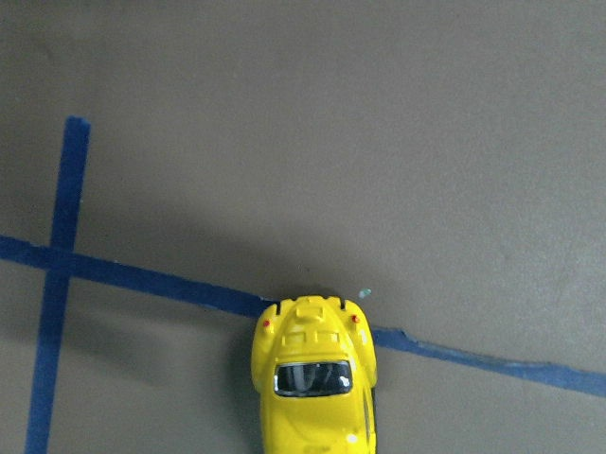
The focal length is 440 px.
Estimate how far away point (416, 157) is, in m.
0.17
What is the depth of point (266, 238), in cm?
17.6
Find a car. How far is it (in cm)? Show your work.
Location: (314, 359)
Endpoints: (252, 375), (376, 375)
Span in the image = 376 − 252 = 124 px
Physical span ≈ 4.5 cm
Distance from the camera = focal length × physical span ÷ span in the image = 440 × 4.5 ÷ 124 = 16.0 cm
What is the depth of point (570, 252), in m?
0.17
